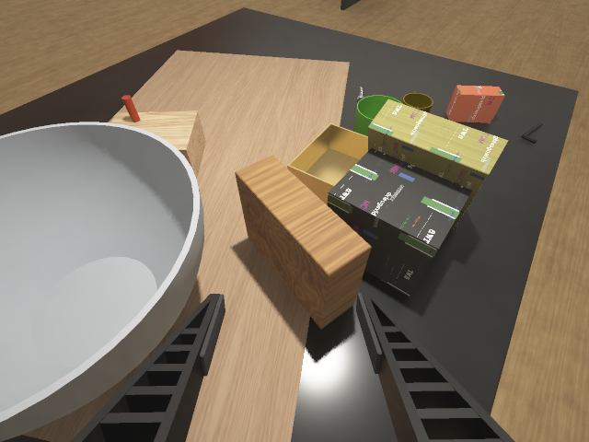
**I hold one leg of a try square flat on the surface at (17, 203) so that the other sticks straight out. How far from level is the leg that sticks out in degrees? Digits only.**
28

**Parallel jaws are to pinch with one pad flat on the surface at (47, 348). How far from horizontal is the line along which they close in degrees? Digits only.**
90

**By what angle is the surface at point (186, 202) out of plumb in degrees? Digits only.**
20

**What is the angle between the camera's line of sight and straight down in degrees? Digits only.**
40

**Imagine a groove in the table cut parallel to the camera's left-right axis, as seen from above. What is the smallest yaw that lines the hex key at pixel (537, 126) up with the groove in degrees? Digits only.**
37

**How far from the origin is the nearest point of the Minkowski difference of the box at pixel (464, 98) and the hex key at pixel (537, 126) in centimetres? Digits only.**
4.5

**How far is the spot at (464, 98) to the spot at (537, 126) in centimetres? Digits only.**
11.8

